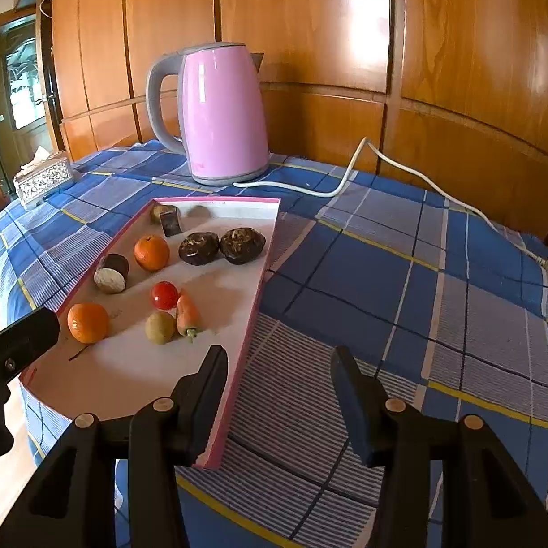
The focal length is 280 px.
Wider than 2.2 in? I mean the dark brown fruit seen at column 240, row 245. (Y/N)
N
How distant is the red tomato seen at column 163, row 294 from the pink-rimmed tray seen at column 121, row 373?
approximately 3.1 in
Please give distance of the dark brown fruit seen at column 240, row 245 from the pink electric kettle seen at column 221, row 114.
approximately 9.4 in
Need depth of the dark brown fruit seen at column 240, row 245 from the camera.
approximately 10.6 in
